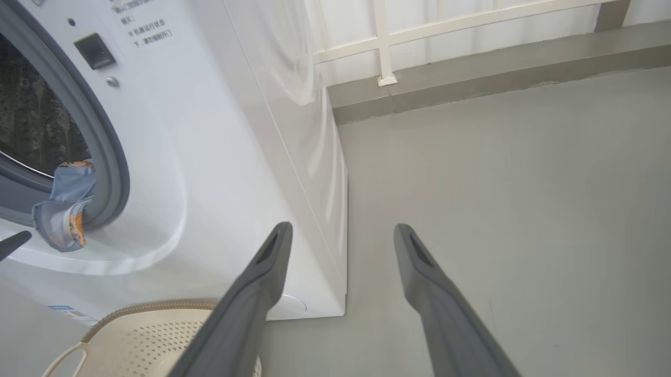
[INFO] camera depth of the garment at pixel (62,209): 311 millimetres
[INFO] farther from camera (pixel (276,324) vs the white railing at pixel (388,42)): The white railing at pixel (388,42)
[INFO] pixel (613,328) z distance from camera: 335 millimetres
